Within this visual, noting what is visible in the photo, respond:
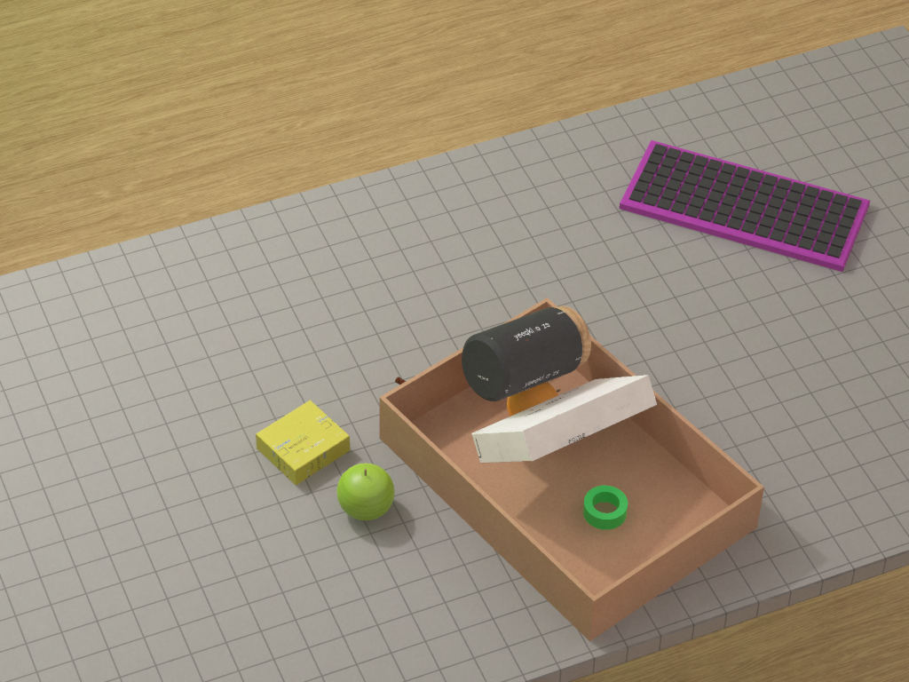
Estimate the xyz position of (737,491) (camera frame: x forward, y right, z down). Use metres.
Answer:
(2.968, 0.328, 0.174)

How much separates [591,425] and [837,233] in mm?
537

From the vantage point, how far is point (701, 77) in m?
4.508

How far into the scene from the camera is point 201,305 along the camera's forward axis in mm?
3203

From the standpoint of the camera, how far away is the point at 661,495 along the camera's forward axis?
3.006m

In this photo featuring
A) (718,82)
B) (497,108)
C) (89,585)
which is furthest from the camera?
(497,108)

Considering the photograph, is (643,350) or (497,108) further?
(497,108)

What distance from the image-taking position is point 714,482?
3000 millimetres

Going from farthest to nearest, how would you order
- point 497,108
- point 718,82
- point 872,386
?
point 497,108 > point 718,82 > point 872,386

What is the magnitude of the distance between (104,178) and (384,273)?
118.8 centimetres

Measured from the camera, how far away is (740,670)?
3.653 metres

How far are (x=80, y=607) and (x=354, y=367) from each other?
0.475 meters

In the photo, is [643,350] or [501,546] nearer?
[501,546]

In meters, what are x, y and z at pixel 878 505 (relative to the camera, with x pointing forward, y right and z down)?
(3.006, 0.498, 0.193)

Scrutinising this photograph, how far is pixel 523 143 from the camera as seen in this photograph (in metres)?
3.414

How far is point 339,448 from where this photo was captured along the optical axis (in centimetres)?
302.8

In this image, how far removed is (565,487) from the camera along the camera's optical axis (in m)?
3.012

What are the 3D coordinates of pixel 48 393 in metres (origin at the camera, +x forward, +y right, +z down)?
(3.099, -0.492, 0.064)

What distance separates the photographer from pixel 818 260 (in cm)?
326.3

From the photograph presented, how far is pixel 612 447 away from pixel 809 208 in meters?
0.480

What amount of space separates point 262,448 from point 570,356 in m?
0.380

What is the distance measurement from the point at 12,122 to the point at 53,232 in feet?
0.926
